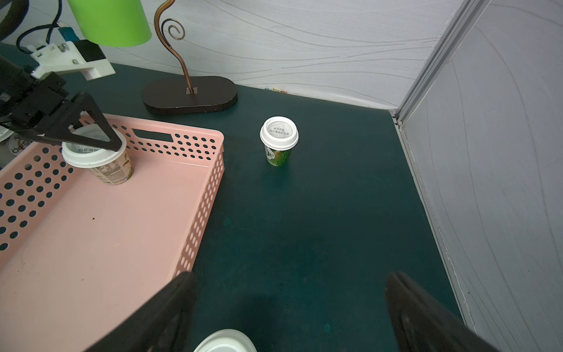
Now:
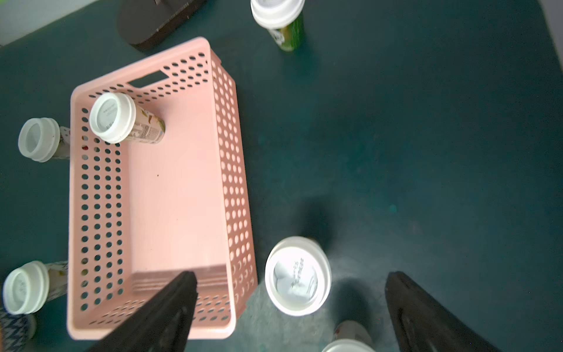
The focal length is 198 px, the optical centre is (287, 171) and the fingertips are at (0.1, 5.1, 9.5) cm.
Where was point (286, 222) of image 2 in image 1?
[219, 318]
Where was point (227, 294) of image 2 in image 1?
out of view
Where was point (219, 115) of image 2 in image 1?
[205, 188]
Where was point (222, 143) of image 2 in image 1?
[197, 213]
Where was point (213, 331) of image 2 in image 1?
out of view
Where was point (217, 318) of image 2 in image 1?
out of view
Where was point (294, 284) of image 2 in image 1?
out of view
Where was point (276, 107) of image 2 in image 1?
[249, 201]
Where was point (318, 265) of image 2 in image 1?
out of view
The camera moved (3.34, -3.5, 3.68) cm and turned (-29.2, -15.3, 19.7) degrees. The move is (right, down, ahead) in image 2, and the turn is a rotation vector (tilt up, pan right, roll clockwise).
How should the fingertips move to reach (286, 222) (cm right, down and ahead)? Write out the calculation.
In image 1: (219, 318)
Lens distortion: small, but non-square pixels can throw off triangulation
Estimated depth ~ 29.0 cm
Right of the camera ~ -0.1 cm
Down from the camera ~ 6.9 cm
From the fingertips = (right, down, depth) - fingertips = (-0.1, 6.9, 29.0) - (0.1, 5.1, 9.5) = (-0.2, 1.8, 19.5) cm
Between the fingers? no
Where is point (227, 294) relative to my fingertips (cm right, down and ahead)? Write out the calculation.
In image 1: out of view, so can't triangulate
Estimated depth ~ 27.8 cm
Right of the camera ~ -8.4 cm
Down from the camera ~ 16.2 cm
From the fingertips = (right, down, depth) - fingertips = (-8.4, 16.2, 27.8) - (0.1, 5.1, 9.5) = (-8.5, 11.1, 18.3) cm
Between the fingers? no
